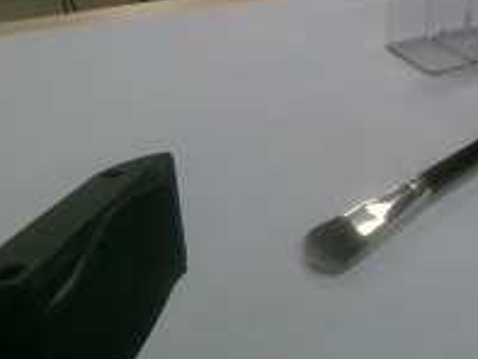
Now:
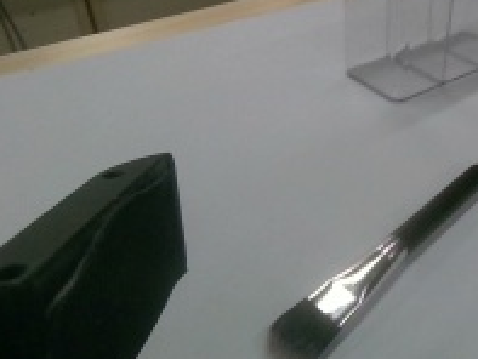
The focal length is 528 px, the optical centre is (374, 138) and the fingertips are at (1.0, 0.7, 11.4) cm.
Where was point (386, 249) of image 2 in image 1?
[414, 185]
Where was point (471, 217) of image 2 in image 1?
out of view
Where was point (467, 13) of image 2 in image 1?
out of view
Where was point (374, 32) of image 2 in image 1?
[415, 15]
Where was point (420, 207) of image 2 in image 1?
[447, 156]
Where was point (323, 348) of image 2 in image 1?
[353, 255]
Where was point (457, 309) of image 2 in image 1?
[473, 241]
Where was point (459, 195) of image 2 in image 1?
out of view
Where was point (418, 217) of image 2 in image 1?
[445, 163]
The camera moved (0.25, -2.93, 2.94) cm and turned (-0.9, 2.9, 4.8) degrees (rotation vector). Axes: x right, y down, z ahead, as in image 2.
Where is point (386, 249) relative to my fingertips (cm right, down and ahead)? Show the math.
Match in image 1: (414, 185)
Lens distortion: small
Corrected for the turn = (414, 185) rotated by (0.9, -2.9, -4.8) degrees = (391, 174)
Parallax in y = 174 − 249 = -75 px
Pixels from centre = 174 − 138 = 36 px
Depth = (focal length × move down − pixels from centre × move ahead) ÷ parallax = (528 × (-2.93) − 36 × 2.94) ÷ (-75) = (-1547.04 − 105.84) ÷ (-75) = -1652.88 ÷ (-75) = 22.0 cm
Right of the camera = (x − centre x) × depth ÷ focal length = (386 − 374) × 22.0 ÷ 528 = 0.5 cm
Down from the camera = (y − centre y) × depth ÷ focal length = (249 − 138) × 22.0 ÷ 528 = 4.6 cm
From the fingertips = (right, down, depth) − fingertips = (0.5, 4.6, 22.0) − (1.0, 0.7, 11.4) = (-0.5, 3.9, 10.6) cm
Between the fingers? no
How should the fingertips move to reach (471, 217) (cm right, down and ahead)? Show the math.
Match in image 1: out of view, so can't triangulate
Depth ≈ 25.4 cm
Right of the camera = (x − centre x) × depth ÷ focal length = (471 − 374) × 25.4 ÷ 528 = 4.7 cm
Down from the camera = (y − centre y) × depth ÷ focal length = (217 − 138) × 25.4 ÷ 528 = 3.8 cm
From the fingertips = (right, down, depth) − fingertips = (4.7, 3.8, 25.4) − (1.0, 0.7, 11.4) = (3.7, 3.1, 14.0) cm
Between the fingers? no
